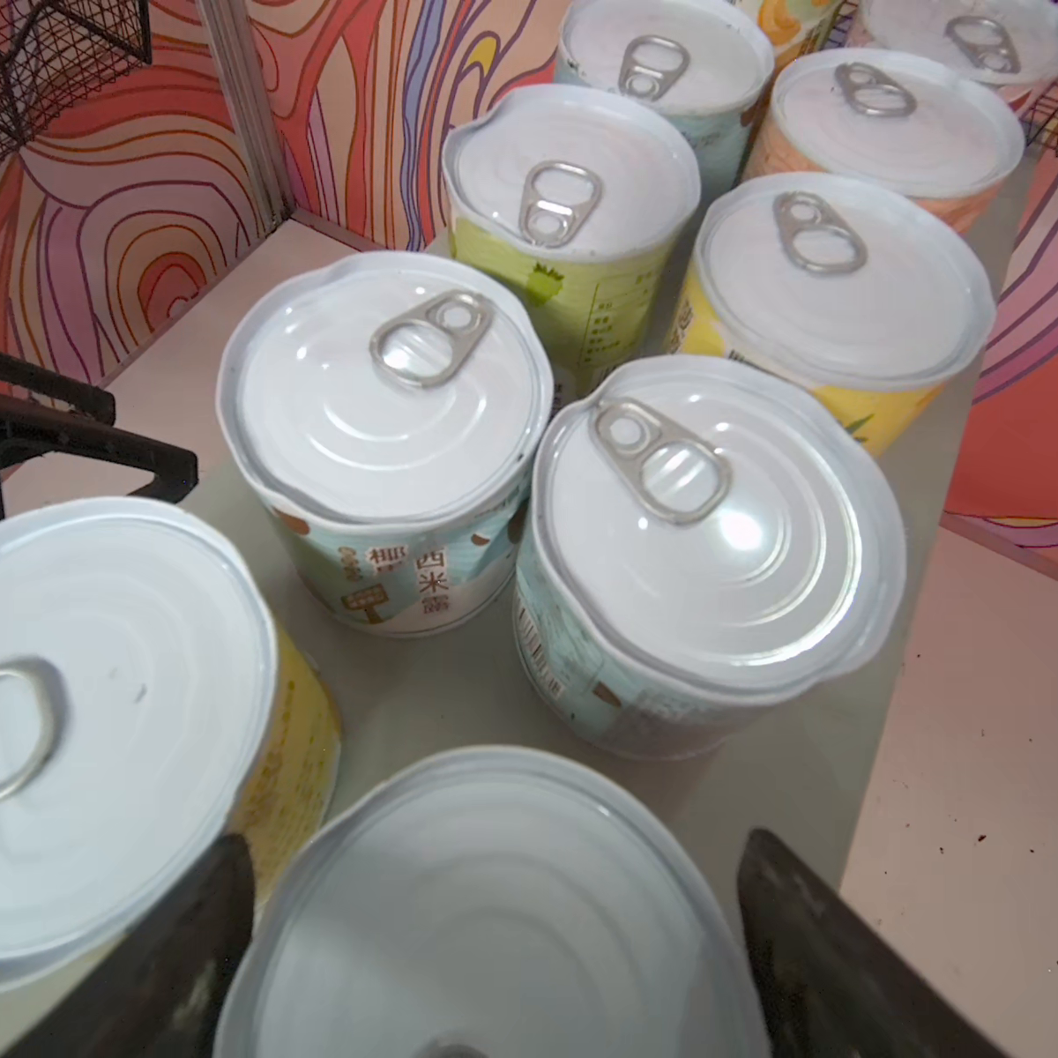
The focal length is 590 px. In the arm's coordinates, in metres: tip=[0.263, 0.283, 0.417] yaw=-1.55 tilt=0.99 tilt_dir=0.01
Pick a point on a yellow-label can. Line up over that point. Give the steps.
Yellow-label can: pixel (25, 733)
Spot straight below the gripper: (479, 865)
Error right in the image ~ -0.076 m
Error up in the image ~ 0.019 m
Image right, in the arm's axes = (cos(yaw), sin(yaw)) = (cos(-1.55), sin(-1.55)) = (0.021, -1.000)
Image up, in the arm's axes = (-sin(yaw), cos(yaw)) = (1.000, 0.021)
Move = error right * image right + error up * image up = -0.076 * (0.021, -1.000) + 0.019 * (1.000, 0.021) = (0.017, 0.076) m
New position = tip + move = (0.263, 0.283) + (0.017, 0.076) = (0.280, 0.359) m
Distance to move = sqrt(0.017**2 + 0.076**2) = 0.078 m
Lined up before the move (within 0.02 m)? 0.078 >= 0.02, so no
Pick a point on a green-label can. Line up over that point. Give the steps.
Green-label can: pixel (567, 191)
Spot straight below the gripper: (479, 865)
Error right in the image ~ 0.025 m
Error up in the image ~ 0.159 m
Image right, in the arm's axes = (cos(yaw), sin(yaw)) = (cos(-1.55), sin(-1.55)) = (0.021, -1.000)
Image up, in the arm's axes = (-sin(yaw), cos(yaw)) = (1.000, 0.021)
Move = error right * image right + error up * image up = 0.025 * (0.021, -1.000) + 0.159 * (1.000, 0.021) = (0.160, -0.022) m
New position = tip + move = (0.263, 0.283) + (0.160, -0.022) = (0.423, 0.261) m
Distance to move = sqrt(0.160**2 + (-0.022)**2) = 0.162 m
Lined up before the move (within 0.02 m)? 0.162 >= 0.02, so no
